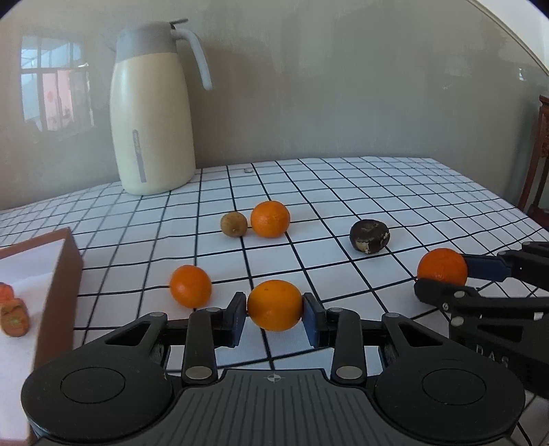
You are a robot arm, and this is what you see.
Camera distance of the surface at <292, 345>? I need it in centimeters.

~16.0cm

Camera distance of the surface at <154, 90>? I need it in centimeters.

~29.1cm

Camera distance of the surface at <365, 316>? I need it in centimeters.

~17.7cm

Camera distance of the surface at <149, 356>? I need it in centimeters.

~6.4cm

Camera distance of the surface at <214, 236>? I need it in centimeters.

~27.0cm

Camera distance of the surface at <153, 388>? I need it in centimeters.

~5.0cm

